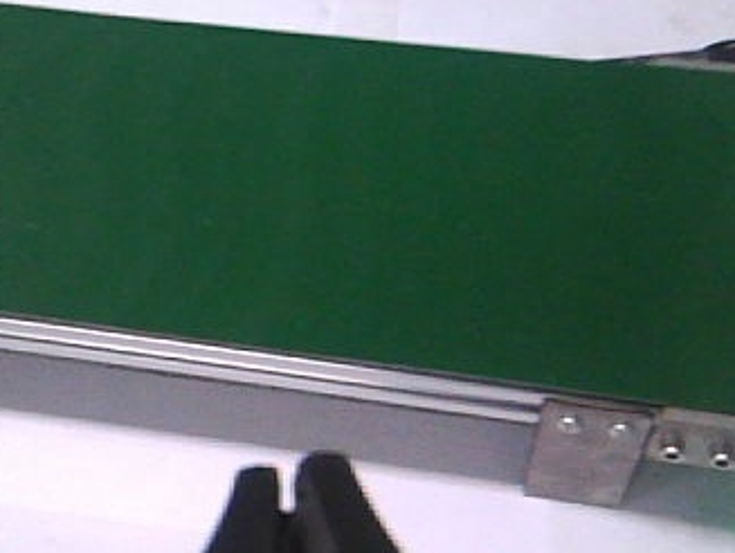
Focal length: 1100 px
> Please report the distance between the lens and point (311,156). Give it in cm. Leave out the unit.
39.2
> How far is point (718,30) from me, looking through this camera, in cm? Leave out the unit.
52.0
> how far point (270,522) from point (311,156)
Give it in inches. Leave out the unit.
11.9
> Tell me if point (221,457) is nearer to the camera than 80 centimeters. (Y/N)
Y
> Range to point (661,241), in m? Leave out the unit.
0.372
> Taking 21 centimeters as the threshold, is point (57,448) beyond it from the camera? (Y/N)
Y
